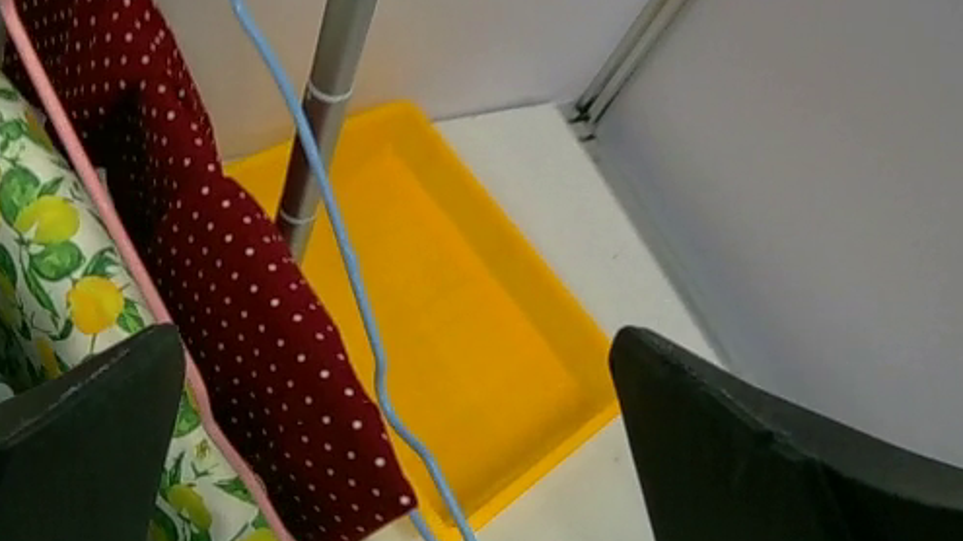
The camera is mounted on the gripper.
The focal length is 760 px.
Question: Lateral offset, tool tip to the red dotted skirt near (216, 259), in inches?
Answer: left: 3.1 inches

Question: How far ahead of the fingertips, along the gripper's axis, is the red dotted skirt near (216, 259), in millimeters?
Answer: approximately 111 millimeters

